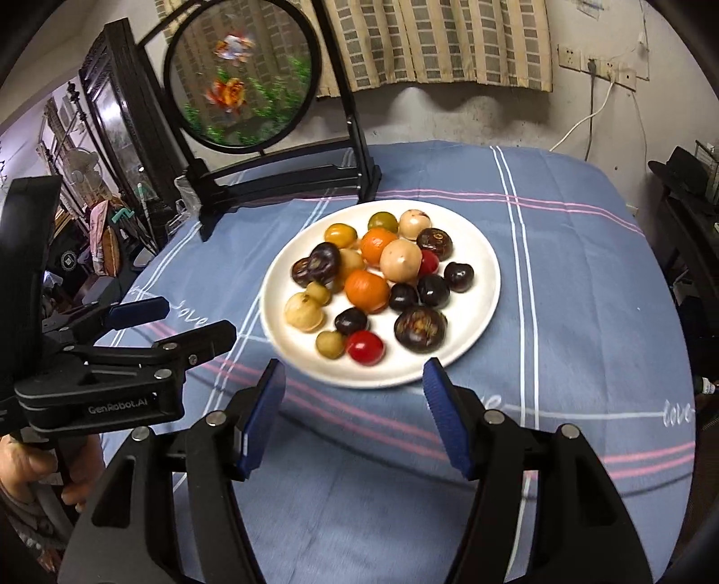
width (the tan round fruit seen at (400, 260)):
39 mm
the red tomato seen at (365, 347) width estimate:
33 mm
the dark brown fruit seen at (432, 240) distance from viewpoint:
299 mm
